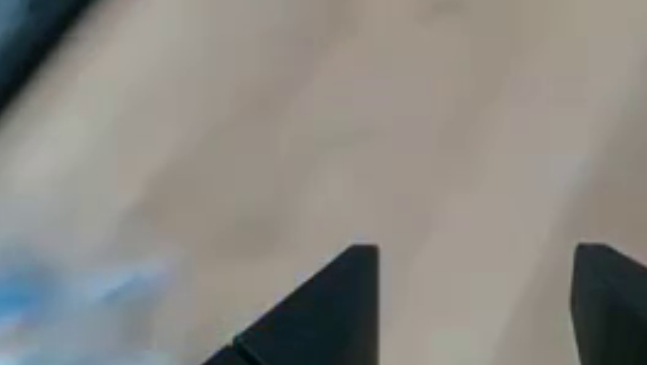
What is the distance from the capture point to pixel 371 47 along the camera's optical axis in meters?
0.384

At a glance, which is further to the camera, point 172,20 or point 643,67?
point 172,20

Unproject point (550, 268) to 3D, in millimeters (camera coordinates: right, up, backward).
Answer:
(87, -33, -301)

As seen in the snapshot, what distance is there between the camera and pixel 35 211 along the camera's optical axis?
40.5cm

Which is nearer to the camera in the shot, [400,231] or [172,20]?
[400,231]

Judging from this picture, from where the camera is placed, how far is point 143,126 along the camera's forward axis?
1.344 feet

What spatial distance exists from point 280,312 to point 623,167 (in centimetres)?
25.7

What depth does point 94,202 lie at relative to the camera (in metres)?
0.395

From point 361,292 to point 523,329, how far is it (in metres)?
0.220

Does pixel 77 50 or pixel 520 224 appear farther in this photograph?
pixel 77 50

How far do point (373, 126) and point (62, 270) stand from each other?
0.520ft

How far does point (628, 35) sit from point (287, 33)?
16.8 centimetres

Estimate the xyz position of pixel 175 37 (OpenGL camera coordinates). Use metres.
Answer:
(-0.079, 0.078, -0.434)

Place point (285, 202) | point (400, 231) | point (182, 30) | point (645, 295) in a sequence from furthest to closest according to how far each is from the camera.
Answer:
1. point (182, 30)
2. point (285, 202)
3. point (400, 231)
4. point (645, 295)

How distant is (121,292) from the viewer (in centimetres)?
36.2

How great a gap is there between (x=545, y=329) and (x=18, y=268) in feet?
0.810

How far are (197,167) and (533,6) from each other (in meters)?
0.176

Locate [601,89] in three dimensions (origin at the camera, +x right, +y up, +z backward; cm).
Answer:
(11.9, 4.0, -33.0)

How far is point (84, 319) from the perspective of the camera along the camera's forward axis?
0.344m

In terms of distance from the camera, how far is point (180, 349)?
1.115ft

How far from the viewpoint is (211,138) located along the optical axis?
39.1 cm

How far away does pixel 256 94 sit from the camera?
15.54 inches

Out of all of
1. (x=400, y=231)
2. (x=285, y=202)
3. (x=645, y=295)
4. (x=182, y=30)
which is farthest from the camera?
(x=182, y=30)
